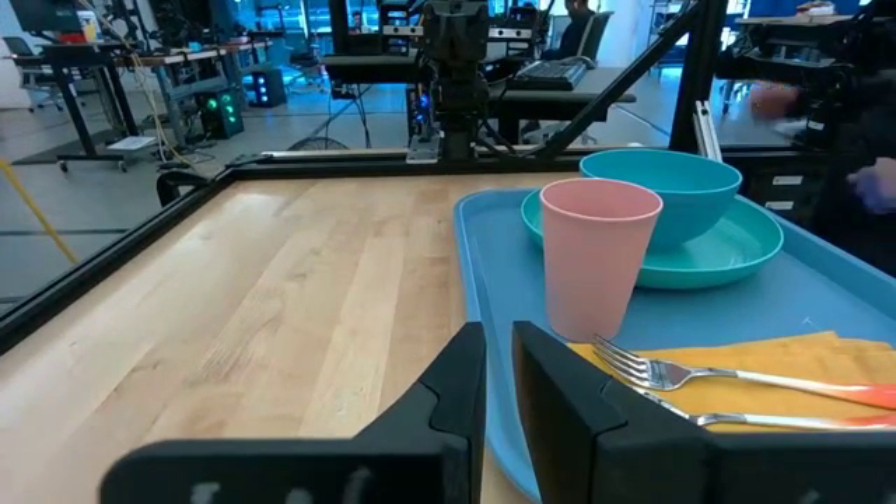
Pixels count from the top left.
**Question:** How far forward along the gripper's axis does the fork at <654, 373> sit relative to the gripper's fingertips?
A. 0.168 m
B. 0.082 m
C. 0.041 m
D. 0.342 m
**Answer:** A

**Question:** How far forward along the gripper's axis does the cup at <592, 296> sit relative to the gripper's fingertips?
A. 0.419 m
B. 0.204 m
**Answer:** B

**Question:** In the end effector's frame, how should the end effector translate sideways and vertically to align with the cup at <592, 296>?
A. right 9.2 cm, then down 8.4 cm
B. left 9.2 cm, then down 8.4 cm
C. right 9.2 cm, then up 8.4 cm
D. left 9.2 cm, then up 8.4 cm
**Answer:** A

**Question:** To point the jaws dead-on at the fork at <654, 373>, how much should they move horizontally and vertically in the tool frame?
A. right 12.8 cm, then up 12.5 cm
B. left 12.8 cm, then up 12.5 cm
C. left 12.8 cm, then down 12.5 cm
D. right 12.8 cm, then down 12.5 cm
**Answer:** D

